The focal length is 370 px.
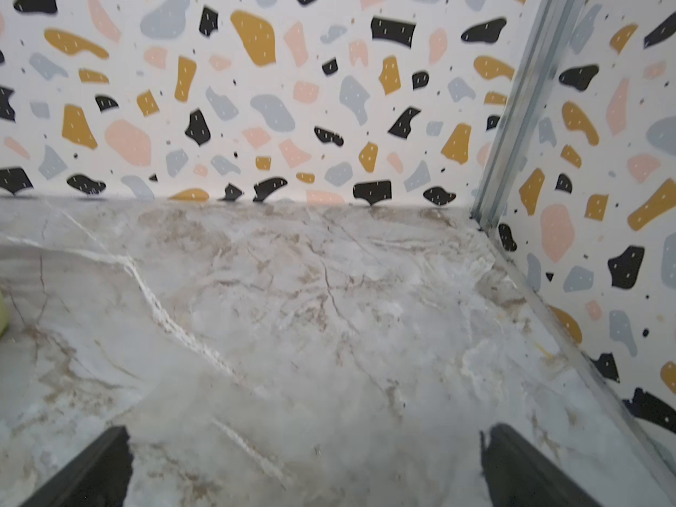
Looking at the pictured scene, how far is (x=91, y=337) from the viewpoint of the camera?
0.294m

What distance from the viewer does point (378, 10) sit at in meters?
0.409

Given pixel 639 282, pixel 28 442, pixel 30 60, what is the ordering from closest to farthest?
1. pixel 28 442
2. pixel 639 282
3. pixel 30 60

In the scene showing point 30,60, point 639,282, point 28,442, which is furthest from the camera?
point 30,60

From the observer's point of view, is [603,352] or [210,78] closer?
[603,352]

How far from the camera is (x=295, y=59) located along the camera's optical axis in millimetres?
427

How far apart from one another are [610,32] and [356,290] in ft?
1.151

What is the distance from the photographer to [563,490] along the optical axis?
76 millimetres

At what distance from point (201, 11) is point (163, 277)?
0.907ft

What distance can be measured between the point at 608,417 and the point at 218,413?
0.962 ft

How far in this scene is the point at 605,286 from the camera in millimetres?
392

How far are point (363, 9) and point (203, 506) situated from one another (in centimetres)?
45.4

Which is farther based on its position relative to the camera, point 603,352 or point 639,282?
point 603,352

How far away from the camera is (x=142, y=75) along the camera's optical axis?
413mm

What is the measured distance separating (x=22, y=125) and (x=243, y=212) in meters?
0.293

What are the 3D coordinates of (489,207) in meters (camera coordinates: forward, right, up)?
(0.550, 0.218, 0.064)

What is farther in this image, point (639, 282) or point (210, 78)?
point (210, 78)

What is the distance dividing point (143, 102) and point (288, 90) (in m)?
0.180

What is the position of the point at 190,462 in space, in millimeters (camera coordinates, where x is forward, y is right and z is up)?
(235, -96, -125)

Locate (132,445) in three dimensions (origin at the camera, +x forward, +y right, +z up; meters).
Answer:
(0.238, -0.136, -0.118)

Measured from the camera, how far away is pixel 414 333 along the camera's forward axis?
0.340 meters

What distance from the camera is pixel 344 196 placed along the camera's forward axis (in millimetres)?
535

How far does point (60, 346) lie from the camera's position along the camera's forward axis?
0.932 ft
